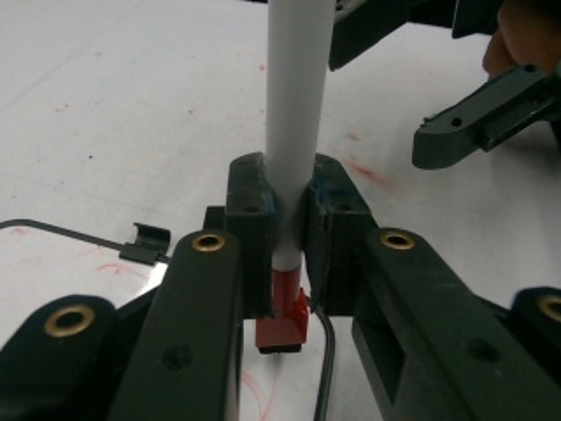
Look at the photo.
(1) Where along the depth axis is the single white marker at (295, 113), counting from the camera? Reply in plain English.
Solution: It's 9 cm away.
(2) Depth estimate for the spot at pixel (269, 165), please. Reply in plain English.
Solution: About 10 cm.
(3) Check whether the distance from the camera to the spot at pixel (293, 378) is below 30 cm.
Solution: yes
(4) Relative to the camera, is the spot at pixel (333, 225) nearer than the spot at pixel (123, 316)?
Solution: no
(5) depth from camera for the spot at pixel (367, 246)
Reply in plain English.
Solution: That's 8 cm.
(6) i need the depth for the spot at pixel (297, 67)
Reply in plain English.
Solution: Estimated at 8 cm.
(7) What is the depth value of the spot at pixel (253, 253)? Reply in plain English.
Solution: It's about 9 cm away.
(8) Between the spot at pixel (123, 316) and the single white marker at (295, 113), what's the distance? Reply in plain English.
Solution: About 6 cm, straight-line.
